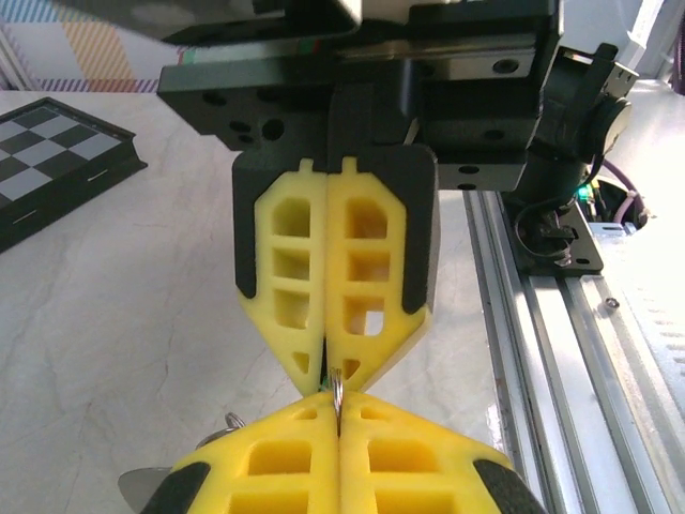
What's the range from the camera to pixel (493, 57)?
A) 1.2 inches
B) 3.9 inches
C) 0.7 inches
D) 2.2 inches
B) 3.9 inches
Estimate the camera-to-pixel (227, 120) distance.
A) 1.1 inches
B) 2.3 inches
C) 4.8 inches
C) 4.8 inches
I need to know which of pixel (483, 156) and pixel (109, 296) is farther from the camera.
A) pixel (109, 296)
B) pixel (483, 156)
A) pixel (109, 296)
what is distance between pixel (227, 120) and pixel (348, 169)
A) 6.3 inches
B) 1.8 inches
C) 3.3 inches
B) 1.8 inches
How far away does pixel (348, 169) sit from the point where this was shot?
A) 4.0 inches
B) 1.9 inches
A) 4.0 inches
